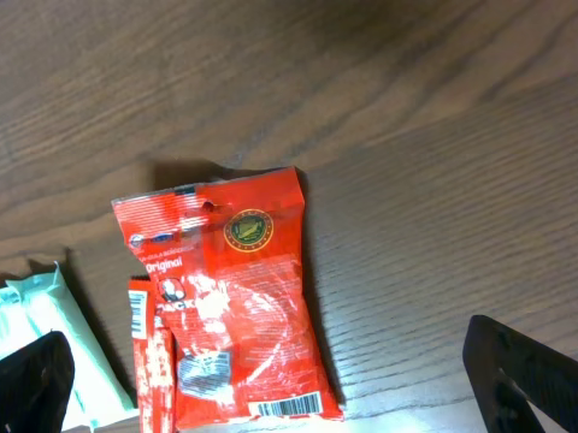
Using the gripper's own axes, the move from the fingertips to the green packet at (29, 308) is 16.2cm left, 10.2cm down and 14.8cm forward.
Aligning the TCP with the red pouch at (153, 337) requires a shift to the left.
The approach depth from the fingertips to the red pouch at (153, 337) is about 13.8cm.
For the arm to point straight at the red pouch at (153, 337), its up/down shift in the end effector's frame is 11.8cm down.
